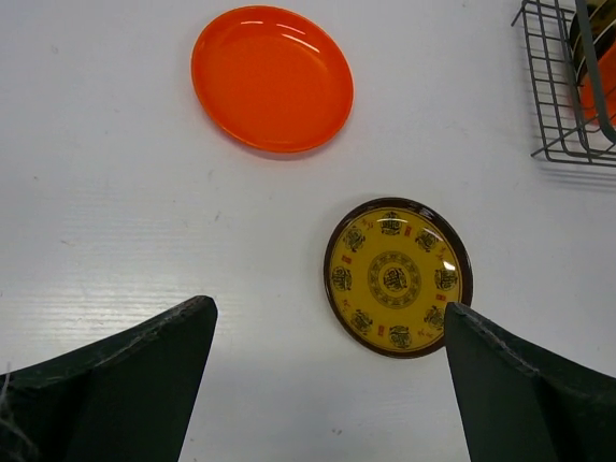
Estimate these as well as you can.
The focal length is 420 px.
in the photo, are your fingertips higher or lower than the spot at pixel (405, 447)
higher
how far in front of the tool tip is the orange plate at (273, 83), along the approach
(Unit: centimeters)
approximately 30.4 cm
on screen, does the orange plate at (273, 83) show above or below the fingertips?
above
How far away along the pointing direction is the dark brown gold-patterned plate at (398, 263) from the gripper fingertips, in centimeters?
approximately 17.5 cm
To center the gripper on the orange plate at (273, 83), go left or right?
left
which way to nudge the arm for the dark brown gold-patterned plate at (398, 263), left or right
right
